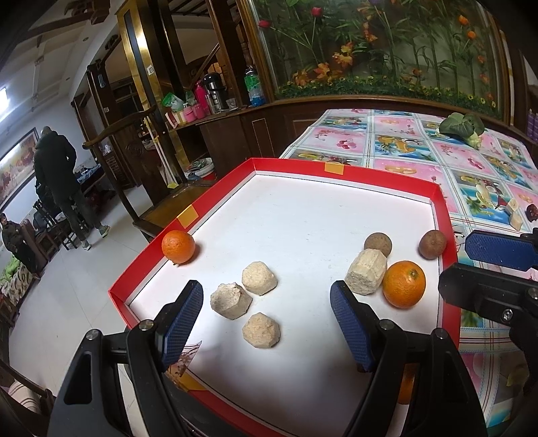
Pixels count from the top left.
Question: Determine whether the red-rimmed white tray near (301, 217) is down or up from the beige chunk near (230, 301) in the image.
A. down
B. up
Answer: B.

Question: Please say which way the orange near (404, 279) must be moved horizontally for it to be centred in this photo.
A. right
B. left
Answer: B.

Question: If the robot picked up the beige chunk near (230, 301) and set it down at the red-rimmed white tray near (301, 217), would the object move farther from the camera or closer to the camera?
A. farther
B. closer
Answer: A.

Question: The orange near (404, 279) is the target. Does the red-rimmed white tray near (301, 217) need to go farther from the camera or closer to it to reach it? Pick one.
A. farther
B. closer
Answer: B.

